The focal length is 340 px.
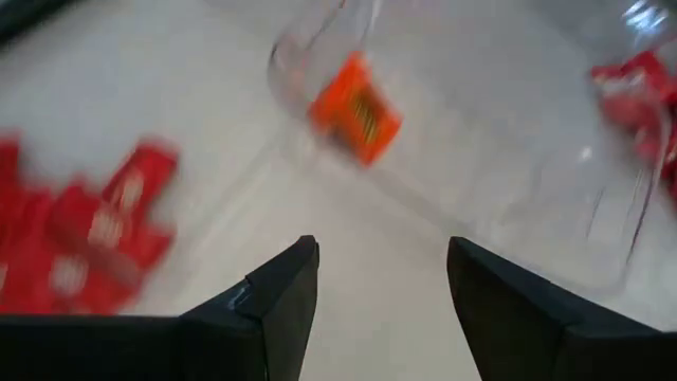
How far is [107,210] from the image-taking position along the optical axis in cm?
23.7

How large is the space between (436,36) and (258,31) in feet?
0.59

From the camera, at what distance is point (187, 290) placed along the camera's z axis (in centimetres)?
25.4

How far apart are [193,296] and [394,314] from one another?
15.7 centimetres

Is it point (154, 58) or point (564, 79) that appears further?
point (564, 79)

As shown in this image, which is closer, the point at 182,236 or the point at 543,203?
the point at 182,236

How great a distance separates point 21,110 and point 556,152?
47.7 centimetres

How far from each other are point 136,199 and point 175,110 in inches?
3.22

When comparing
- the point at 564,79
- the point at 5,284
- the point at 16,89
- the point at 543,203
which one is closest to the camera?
the point at 5,284

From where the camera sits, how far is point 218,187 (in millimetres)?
276

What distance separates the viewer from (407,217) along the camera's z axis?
0.988 feet

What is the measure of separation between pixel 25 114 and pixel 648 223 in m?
0.58

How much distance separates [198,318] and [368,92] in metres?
0.25

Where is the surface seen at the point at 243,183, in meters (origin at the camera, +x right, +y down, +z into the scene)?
(-0.080, -0.008, 0.281)

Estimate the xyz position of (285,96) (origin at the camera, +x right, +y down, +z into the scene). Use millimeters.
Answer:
(-51, -87, 307)

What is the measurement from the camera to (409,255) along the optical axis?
29.3 cm

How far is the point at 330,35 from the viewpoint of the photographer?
332 mm

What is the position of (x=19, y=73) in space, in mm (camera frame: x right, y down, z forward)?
(-253, -95, 267)

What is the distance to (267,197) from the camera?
28.2 cm

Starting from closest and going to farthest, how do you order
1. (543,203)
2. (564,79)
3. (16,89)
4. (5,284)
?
(5,284) → (16,89) → (543,203) → (564,79)

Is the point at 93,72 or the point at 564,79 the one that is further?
the point at 564,79

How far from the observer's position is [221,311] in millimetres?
61

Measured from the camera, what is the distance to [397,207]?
0.989 feet
